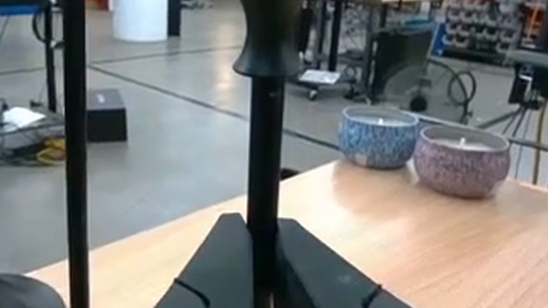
What's the camera depth reading for the black candle stick holder at (264, 38)?
Answer:
9.5cm
Which one is more in the foreground, the spot at pixel (109, 147) or the spot at pixel (438, 269)?
Answer:
the spot at pixel (438, 269)
From the camera, how far is the spot at pixel (502, 242)?
Answer:
32.9cm
